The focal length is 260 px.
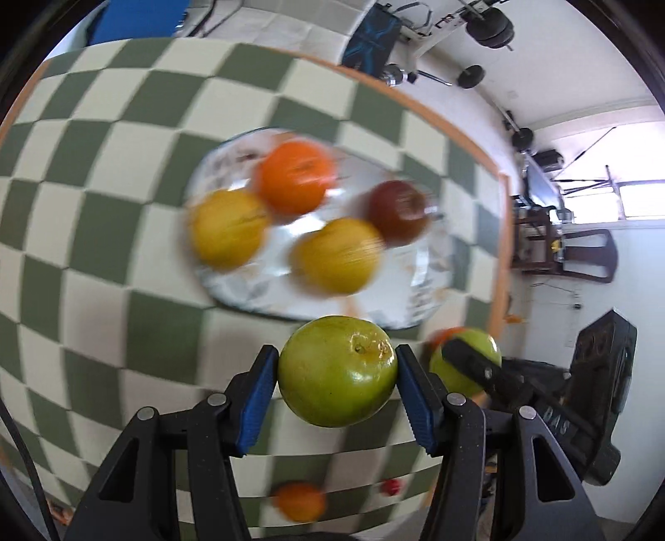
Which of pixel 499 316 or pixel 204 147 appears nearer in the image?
pixel 204 147

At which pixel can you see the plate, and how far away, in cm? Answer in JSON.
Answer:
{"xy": [233, 291], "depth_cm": 18.4}

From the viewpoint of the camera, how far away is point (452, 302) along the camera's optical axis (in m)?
0.318

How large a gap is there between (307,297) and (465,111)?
2.073m

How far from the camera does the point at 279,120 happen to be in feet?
0.696

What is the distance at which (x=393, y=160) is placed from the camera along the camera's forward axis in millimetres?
269

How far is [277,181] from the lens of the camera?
168 mm

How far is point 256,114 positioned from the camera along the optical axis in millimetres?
202

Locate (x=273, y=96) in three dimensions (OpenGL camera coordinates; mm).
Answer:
(-63, 191, -207)

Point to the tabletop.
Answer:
(96, 233)

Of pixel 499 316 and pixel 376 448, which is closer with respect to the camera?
pixel 376 448

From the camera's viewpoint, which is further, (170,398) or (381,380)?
(170,398)

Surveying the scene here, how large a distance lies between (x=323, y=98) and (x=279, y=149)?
4.88 inches

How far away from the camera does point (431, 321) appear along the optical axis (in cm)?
30.1

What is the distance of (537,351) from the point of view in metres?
1.510

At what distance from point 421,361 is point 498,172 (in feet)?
1.228

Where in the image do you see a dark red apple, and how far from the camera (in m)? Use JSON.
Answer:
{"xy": [398, 211], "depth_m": 0.197}

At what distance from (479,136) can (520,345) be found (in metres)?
1.717

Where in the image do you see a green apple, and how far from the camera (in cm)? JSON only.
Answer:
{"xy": [337, 373], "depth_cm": 9.2}

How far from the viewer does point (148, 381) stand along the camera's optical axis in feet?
0.559

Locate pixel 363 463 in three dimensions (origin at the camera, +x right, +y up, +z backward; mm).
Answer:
(38, -237, -271)
